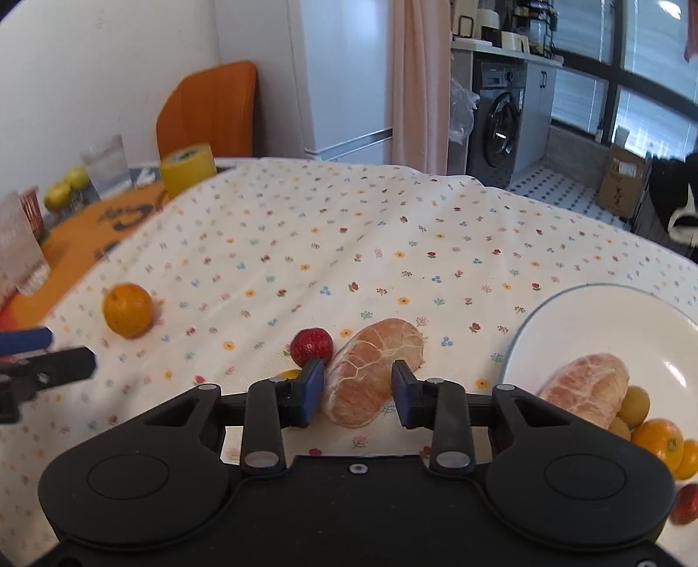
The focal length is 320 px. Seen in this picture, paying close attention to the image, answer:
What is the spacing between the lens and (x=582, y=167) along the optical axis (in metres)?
1.939

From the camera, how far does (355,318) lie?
0.215 m

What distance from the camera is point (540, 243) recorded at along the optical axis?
27.0 centimetres

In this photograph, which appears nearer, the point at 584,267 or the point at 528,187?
the point at 584,267

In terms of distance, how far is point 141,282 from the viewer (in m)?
0.247

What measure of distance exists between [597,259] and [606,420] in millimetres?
198

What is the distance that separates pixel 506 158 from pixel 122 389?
2.000 metres

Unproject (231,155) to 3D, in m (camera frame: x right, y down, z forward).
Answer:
(-0.382, -0.398, 0.867)

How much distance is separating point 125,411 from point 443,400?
0.647ft

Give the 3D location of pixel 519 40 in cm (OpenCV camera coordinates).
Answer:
(87.8, -135.4, 122.4)

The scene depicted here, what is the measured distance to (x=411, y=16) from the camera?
0.752m

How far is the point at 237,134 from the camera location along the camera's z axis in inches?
32.30

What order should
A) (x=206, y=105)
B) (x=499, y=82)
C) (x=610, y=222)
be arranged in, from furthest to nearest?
(x=610, y=222), (x=499, y=82), (x=206, y=105)

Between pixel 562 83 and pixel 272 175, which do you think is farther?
pixel 562 83

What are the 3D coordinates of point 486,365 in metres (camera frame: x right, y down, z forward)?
(0.076, 0.046, 0.182)

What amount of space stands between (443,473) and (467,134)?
147.1cm

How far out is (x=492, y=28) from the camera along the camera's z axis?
1.336 metres

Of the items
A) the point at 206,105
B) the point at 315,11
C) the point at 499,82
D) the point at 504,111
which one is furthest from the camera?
the point at 504,111

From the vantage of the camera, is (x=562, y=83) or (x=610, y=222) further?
(x=562, y=83)

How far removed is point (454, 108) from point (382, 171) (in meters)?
1.009

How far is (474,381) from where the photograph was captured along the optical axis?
174 millimetres

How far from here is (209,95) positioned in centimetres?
85.0

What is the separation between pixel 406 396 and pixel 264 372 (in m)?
0.110
